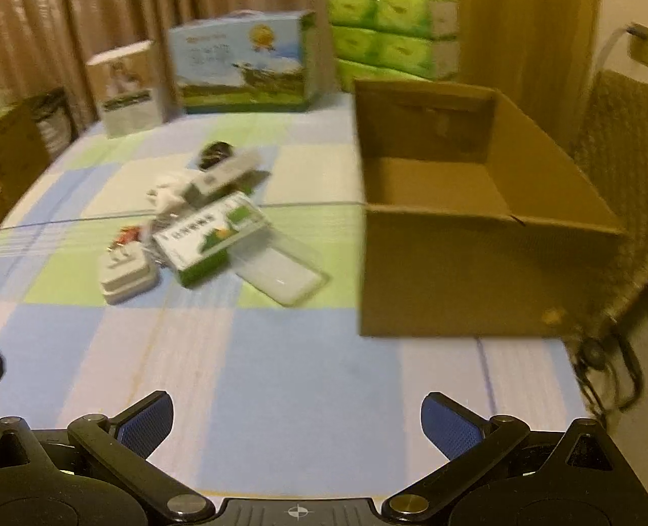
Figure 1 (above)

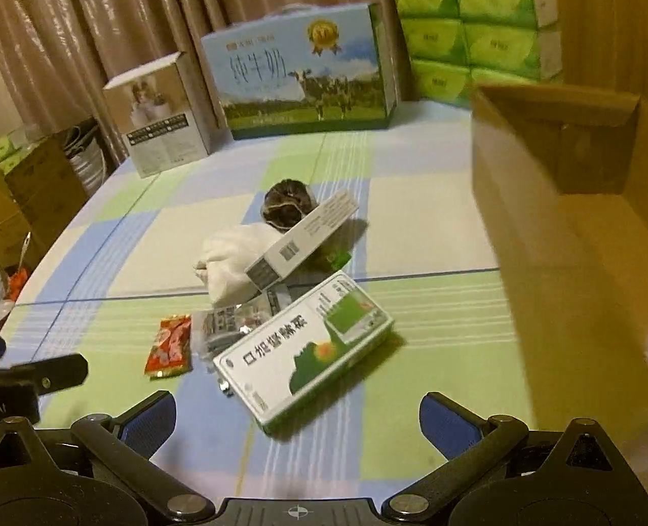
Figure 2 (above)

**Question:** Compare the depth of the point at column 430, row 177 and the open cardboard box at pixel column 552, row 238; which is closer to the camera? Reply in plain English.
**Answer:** When the point at column 430, row 177 and the open cardboard box at pixel column 552, row 238 are compared by distance to the camera, the closer is the open cardboard box at pixel column 552, row 238.

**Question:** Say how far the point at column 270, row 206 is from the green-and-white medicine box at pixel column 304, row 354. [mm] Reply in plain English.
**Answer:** Going straight from the point at column 270, row 206 to the green-and-white medicine box at pixel column 304, row 354 covers 190 mm.

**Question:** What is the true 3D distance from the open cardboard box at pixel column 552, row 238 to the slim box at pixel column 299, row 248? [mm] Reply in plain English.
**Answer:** The distance from the open cardboard box at pixel column 552, row 238 to the slim box at pixel column 299, row 248 is 191 mm.

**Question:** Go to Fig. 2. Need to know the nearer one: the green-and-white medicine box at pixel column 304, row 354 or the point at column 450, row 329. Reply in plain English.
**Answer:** Between the green-and-white medicine box at pixel column 304, row 354 and the point at column 450, row 329, the one closer to the camera is the green-and-white medicine box at pixel column 304, row 354.

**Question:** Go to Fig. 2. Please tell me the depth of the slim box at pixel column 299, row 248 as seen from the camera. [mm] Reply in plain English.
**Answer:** The distance between the lens and the slim box at pixel column 299, row 248 is 303 mm.

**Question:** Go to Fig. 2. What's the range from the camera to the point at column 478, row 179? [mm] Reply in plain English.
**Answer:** The scene depth at the point at column 478, row 179 is 355 mm.

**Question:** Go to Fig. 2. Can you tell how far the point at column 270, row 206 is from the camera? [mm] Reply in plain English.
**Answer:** The distance from the camera to the point at column 270, row 206 is 381 mm.

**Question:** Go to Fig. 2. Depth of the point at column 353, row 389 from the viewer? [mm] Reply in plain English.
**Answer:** Looking through the camera, the point at column 353, row 389 is about 247 mm away.

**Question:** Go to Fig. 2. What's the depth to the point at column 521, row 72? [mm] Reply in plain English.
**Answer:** Along the camera's viewing axis, the point at column 521, row 72 is 451 mm out.

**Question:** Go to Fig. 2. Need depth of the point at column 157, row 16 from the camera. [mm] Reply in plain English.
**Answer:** The point at column 157, row 16 has a depth from the camera of 1141 mm.

